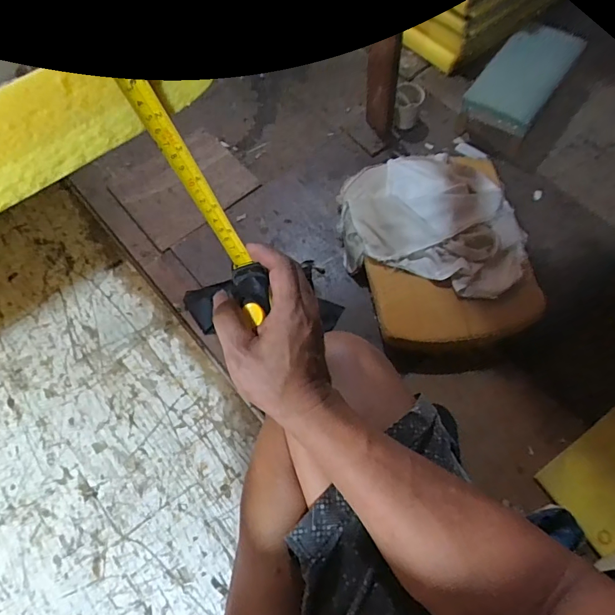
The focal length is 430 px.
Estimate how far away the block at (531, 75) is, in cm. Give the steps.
Edge pixels: (555, 28), (488, 124)
True span ≈ 42.7 cm
Span in pixels = √((555 − 488)² + (124 − 28)²) = 117 px
Distance from the camera = focal length × true span / span in pixels = 430 × 42.7 / 117 = 156.9 cm
